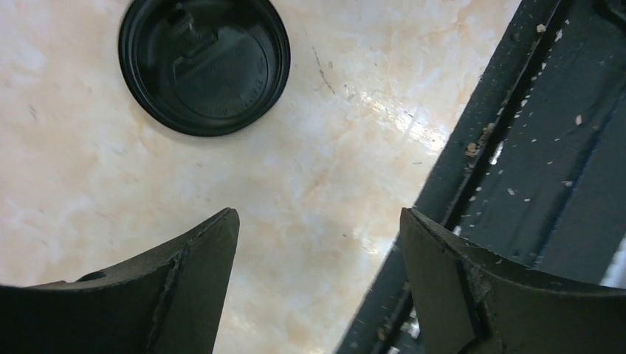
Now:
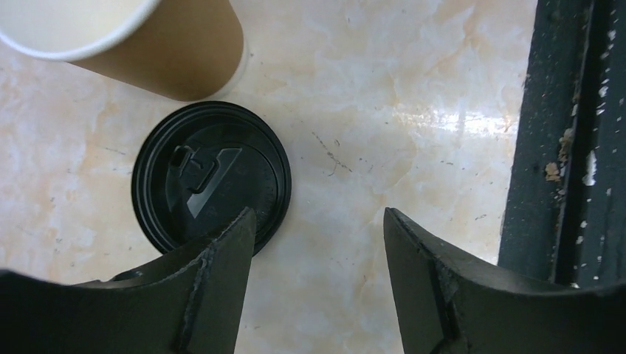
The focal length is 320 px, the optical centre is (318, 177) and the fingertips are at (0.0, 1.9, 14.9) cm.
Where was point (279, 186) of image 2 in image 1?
[268, 83]
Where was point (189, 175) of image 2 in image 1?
[182, 38]
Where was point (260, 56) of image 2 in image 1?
out of view
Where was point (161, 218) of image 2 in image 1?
[140, 69]
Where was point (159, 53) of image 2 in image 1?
out of view
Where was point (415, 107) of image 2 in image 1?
[402, 61]
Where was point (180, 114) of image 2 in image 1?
out of view
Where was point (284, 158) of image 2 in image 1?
[283, 59]
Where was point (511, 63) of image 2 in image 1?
[479, 56]
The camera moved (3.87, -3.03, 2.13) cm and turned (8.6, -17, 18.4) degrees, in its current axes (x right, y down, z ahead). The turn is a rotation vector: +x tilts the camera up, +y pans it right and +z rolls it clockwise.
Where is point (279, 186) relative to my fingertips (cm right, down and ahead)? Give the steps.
In image 1: (268, 83)
Lens distortion: small
Without the rotation = (268, 83) rotated by (-8.6, 17, -18.4) degrees = (344, 138)
Parallax in x = 344 - 279 = 65 px
Pixels from centre = 344 - 318 = 26 px
Depth = (focal length × move right - pixels from centre × move ahead) / parallax = (320 × 3.87 - 26 × 2.13) / 65 = (1238.4 - 55.38) / 65 = 1183.02 / 65 = 18.2 cm
Right of the camera = (x - centre x) × depth / focal length = (279 - 318) × 18.2 / 320 = -2.2 cm
Down from the camera = (y - centre y) × depth / focal length = (186 - 177) × 18.2 / 320 = 0.5 cm
Offset = (right, down, depth) - fingertips = (-2.2, 0.5, 18.2) - (0.0, 1.9, 14.9) = (-2.2, -1.4, 3.3) cm
Is that point where the fingertips would close? no
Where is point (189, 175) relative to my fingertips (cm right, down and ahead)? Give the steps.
In image 1: (182, 38)
Lens distortion: small
Without the rotation = (182, 38) rotated by (-8.6, 17, -18.4) degrees = (262, 130)
Parallax in x = 262 - 189 = 73 px
Pixels from centre = 262 - 318 = -56 px
Depth = (focal length × move right - pixels from centre × move ahead) / parallax = (320 × 3.87 - (-56) × 2.13) / 73 = (1238.4 - (-119.28)) / 73 = 1357.68 / 73 = 18.6 cm
Right of the camera = (x - centre x) × depth / focal length = (189 - 318) × 18.6 / 320 = -7.5 cm
Down from the camera = (y - centre y) × depth / focal length = (175 - 177) × 18.6 / 320 = -0.1 cm
Offset = (right, down, depth) - fingertips = (-7.5, -0.1, 18.6) - (0.0, 1.9, 14.9) = (-7.5, -2.0, 3.7) cm
Is that point where the fingertips would close? no
